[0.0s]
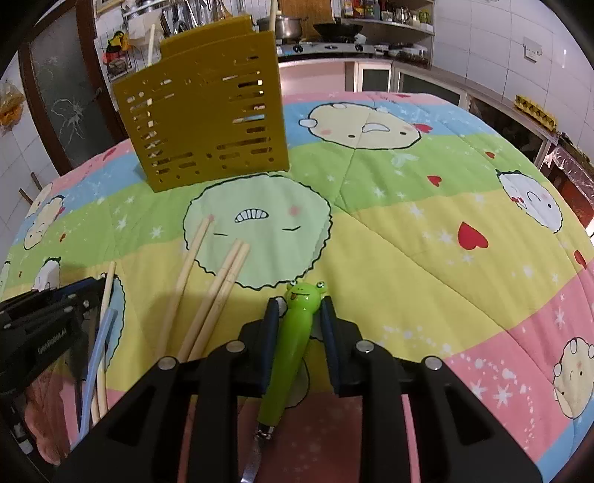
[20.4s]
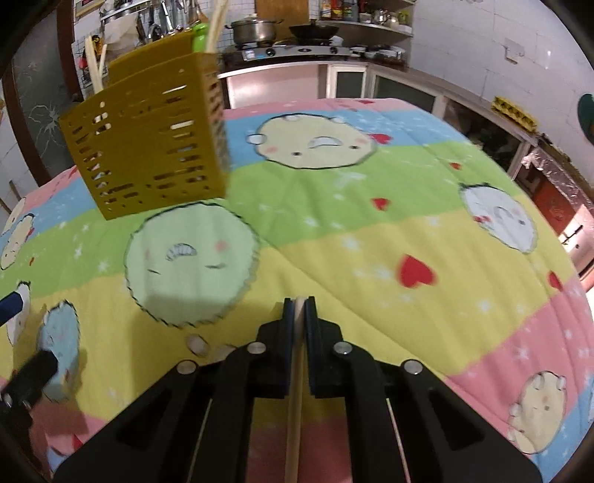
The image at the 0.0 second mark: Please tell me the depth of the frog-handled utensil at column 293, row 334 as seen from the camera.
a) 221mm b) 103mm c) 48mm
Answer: b) 103mm
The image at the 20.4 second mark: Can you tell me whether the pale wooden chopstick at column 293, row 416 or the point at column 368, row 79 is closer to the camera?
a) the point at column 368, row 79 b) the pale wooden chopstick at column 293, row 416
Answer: b) the pale wooden chopstick at column 293, row 416
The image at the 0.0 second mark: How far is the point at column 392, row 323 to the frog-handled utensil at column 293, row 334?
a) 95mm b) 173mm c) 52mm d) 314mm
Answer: c) 52mm
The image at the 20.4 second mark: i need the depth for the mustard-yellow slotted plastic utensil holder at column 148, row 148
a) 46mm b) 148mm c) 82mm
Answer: b) 148mm
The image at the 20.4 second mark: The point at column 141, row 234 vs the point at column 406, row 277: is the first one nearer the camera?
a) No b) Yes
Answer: a) No
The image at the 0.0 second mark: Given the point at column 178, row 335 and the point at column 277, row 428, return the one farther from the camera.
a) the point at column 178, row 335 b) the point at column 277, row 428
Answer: a) the point at column 178, row 335
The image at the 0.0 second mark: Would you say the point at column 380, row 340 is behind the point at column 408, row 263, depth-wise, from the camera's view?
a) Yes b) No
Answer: b) No
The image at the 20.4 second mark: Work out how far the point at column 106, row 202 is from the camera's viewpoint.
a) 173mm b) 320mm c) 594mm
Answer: a) 173mm
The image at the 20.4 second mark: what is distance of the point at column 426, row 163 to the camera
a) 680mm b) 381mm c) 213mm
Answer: c) 213mm
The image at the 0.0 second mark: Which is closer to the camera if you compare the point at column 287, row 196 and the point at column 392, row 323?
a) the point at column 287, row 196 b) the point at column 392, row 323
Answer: b) the point at column 392, row 323
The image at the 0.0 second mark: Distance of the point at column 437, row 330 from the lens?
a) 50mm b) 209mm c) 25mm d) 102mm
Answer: d) 102mm
